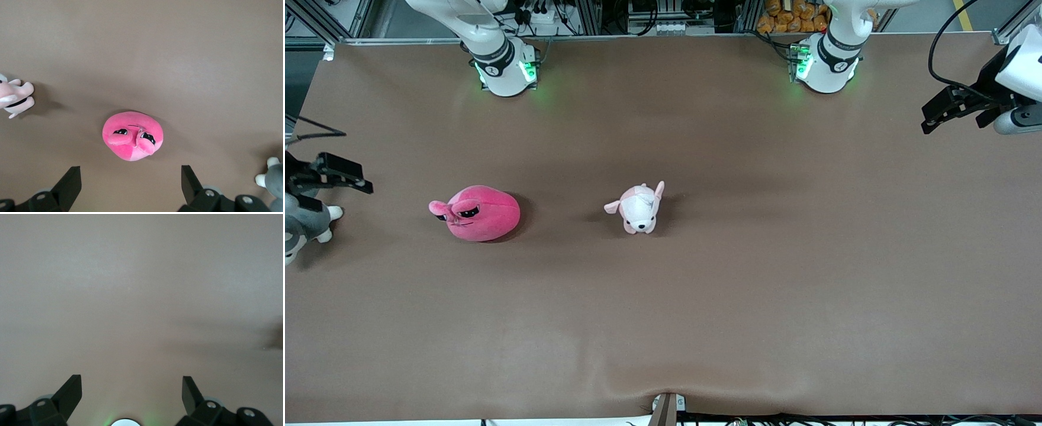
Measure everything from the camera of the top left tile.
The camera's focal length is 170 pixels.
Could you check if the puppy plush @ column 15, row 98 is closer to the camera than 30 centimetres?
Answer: No
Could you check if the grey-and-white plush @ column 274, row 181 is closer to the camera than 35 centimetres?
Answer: No
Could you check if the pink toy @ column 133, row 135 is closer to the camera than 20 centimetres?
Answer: No
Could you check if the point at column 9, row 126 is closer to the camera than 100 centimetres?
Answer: Yes
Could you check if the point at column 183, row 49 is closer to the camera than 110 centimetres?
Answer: Yes
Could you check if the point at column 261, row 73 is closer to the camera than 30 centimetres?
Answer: No
